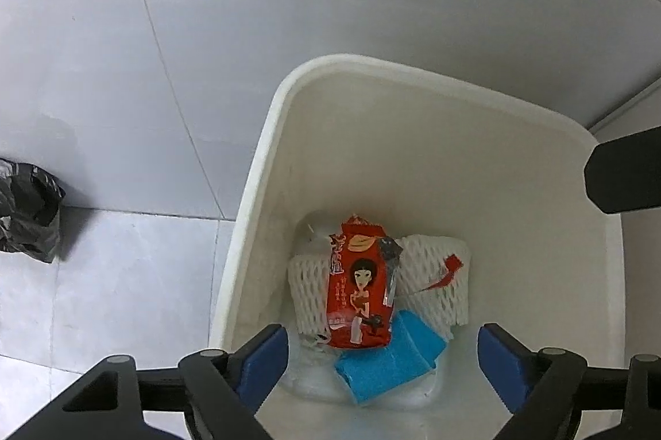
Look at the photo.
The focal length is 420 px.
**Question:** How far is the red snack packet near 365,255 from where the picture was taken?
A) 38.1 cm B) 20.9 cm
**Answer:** A

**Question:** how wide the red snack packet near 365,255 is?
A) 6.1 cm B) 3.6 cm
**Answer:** A

